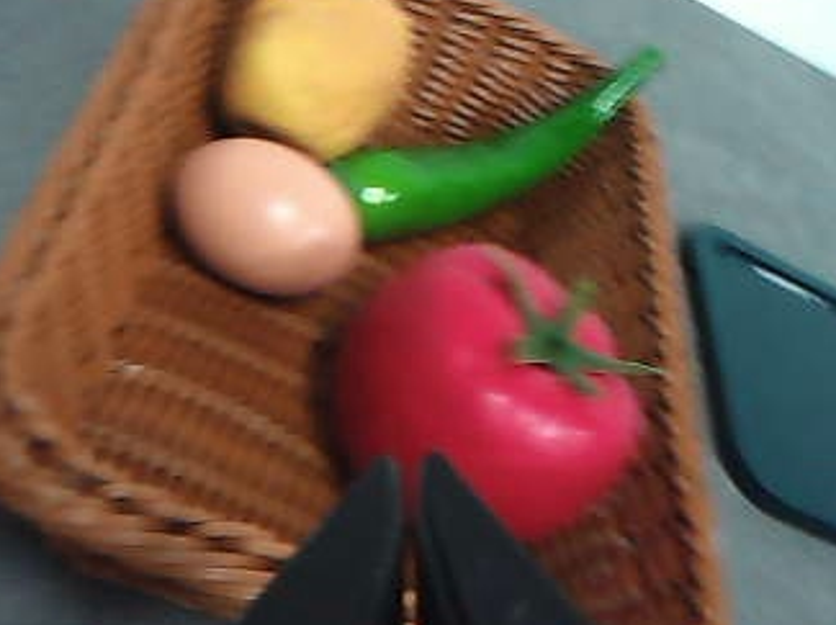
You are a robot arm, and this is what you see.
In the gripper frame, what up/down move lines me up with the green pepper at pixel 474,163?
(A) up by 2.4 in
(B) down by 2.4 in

B

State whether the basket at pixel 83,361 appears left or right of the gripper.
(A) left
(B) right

A

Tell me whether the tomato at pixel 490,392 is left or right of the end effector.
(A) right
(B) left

A

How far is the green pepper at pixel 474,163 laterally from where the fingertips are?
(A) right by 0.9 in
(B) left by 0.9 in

A

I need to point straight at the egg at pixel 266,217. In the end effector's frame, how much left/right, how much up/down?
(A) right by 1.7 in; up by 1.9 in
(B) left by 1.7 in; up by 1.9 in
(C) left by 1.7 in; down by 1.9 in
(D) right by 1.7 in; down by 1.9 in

C

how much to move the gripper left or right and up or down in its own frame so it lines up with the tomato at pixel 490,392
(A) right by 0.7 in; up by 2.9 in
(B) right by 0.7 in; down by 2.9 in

B

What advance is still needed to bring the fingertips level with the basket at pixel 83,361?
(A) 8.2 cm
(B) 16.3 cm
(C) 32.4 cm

B

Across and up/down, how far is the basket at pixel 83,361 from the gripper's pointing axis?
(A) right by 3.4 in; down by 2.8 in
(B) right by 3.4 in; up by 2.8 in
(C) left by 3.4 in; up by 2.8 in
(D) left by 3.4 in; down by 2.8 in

D

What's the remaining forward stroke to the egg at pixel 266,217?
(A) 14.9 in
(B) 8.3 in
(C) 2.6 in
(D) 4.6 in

B

